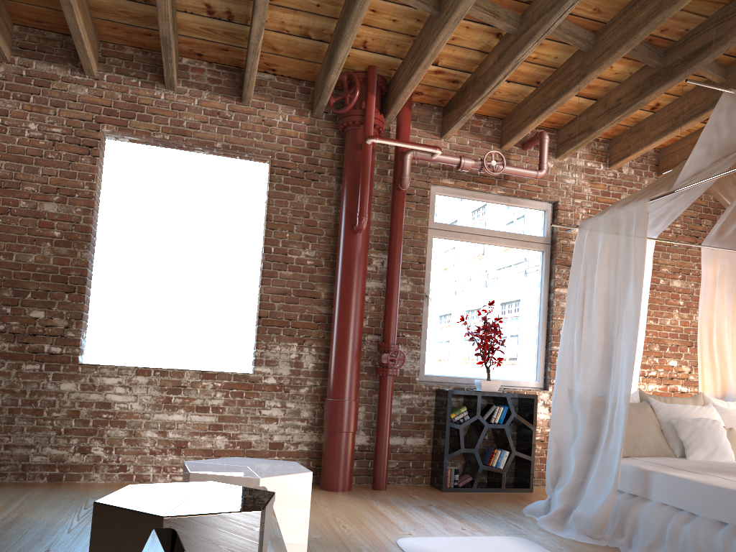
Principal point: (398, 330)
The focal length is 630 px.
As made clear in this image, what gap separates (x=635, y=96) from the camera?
4.96 metres

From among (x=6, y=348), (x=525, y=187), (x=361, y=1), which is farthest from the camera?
(x=525, y=187)

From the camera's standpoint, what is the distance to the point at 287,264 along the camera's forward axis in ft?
17.3

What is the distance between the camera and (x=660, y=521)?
3493mm

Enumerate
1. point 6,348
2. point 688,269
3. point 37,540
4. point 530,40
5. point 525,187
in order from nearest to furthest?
point 37,540 < point 530,40 < point 6,348 < point 525,187 < point 688,269

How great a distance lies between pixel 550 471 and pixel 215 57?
4.11m

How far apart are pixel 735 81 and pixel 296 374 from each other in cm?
407

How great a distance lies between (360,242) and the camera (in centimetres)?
513

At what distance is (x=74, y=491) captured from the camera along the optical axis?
173 inches

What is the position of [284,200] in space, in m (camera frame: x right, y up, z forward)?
(-0.96, 1.08, 5.28)

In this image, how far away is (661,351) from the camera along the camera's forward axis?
6318 millimetres

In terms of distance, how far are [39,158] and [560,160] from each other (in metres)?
4.46

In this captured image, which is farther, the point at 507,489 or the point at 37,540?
the point at 507,489

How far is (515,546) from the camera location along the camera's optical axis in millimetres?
3623

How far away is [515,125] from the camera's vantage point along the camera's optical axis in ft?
18.4

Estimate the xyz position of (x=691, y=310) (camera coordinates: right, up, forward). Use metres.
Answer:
(2.96, 0.20, 6.44)

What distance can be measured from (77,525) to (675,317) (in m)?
5.53

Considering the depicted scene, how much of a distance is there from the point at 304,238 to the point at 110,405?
1995 mm

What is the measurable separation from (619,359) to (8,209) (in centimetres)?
446

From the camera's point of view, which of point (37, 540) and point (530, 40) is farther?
point (530, 40)

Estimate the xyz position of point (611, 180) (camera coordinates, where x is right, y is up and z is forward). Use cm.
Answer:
(207, 147, 623)

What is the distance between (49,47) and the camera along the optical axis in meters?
4.80

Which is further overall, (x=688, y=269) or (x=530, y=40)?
(x=688, y=269)
